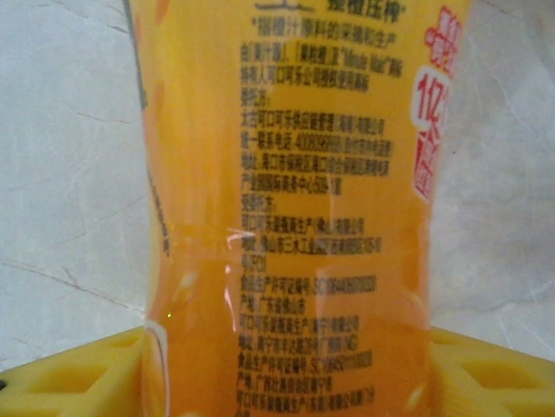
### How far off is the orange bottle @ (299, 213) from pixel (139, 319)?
85 millimetres.

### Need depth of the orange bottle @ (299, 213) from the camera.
52 millimetres.

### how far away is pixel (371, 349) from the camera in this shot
55 millimetres.

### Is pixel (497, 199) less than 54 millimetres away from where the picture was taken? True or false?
False.

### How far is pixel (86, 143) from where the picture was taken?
108 millimetres.

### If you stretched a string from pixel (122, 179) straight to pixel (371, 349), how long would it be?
87 millimetres.

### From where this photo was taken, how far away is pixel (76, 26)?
104 millimetres.

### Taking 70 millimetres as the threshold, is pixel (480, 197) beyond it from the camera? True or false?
True.

